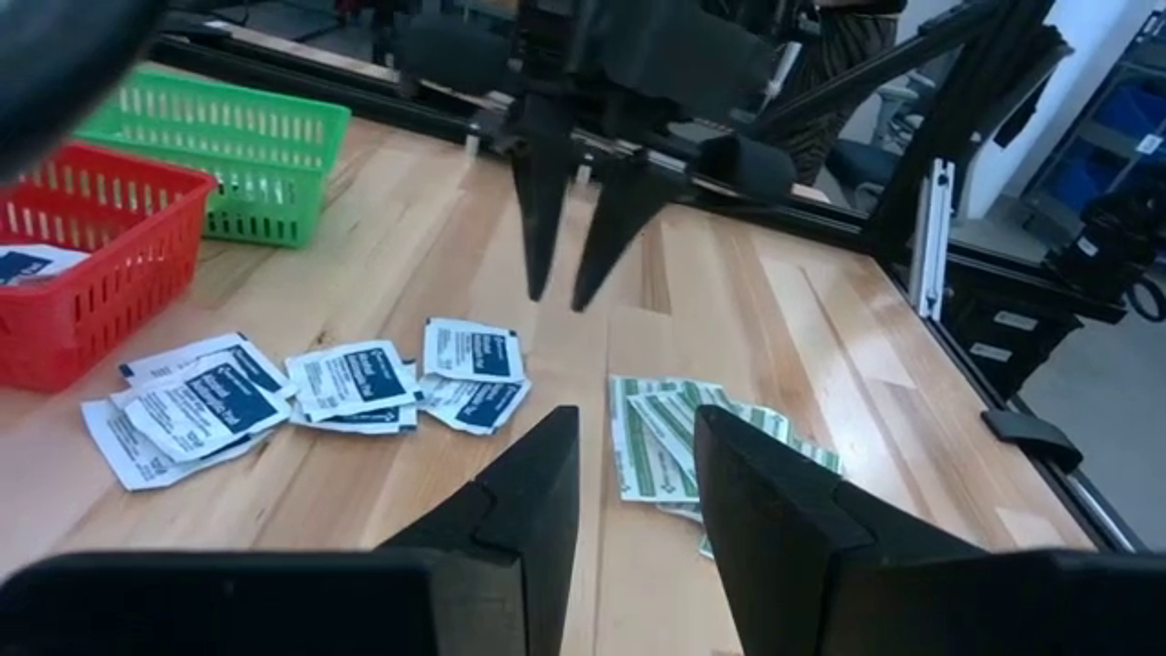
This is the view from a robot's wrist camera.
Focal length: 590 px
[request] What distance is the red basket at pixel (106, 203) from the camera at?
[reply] 283 millimetres.
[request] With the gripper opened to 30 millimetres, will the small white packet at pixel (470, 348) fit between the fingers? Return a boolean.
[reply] False
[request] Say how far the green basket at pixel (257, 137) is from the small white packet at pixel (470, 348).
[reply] 226 millimetres.
